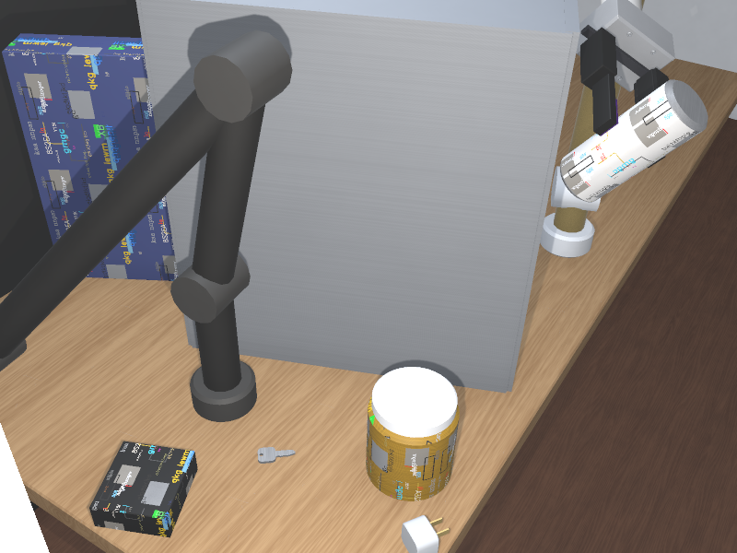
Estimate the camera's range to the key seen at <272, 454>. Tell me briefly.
Looking through the camera, the key seen at <272, 454> is about 32.8 in away.
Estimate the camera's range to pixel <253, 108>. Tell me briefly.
Looking through the camera, pixel <253, 108> is about 24.2 in away.
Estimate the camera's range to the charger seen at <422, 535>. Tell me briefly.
Looking through the camera, the charger seen at <422, 535> is about 28.8 in away.
